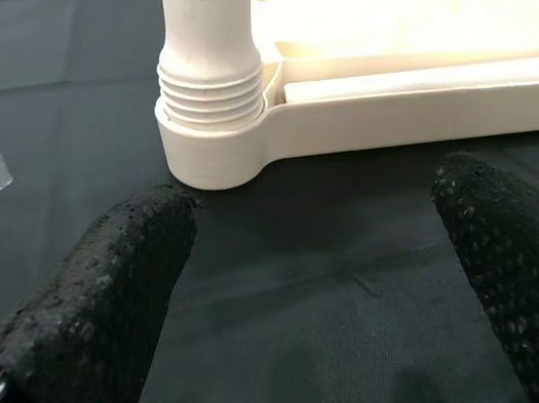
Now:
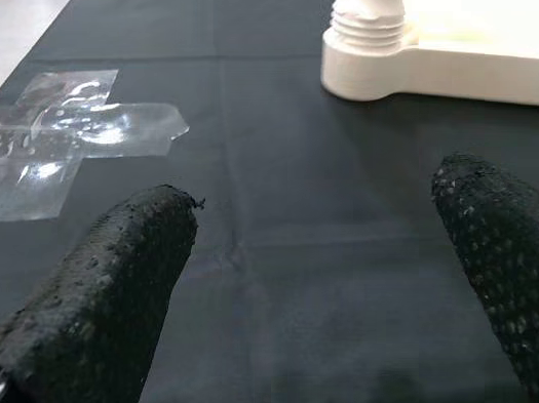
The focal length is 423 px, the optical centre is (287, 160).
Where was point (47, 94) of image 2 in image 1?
out of view
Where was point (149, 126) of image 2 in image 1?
out of view
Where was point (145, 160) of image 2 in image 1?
out of view
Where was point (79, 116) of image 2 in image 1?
out of view
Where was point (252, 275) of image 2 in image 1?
hidden
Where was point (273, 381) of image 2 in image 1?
out of view
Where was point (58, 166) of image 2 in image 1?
out of view
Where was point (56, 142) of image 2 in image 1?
out of view
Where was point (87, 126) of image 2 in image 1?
out of view
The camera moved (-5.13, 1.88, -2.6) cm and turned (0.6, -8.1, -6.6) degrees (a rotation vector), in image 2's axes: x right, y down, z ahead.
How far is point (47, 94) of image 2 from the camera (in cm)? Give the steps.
Match in image 1: out of view, so can't triangulate
Depth ~ 29.2 cm
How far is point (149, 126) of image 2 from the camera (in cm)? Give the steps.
Match in image 1: out of view, so can't triangulate
Depth ~ 26.7 cm
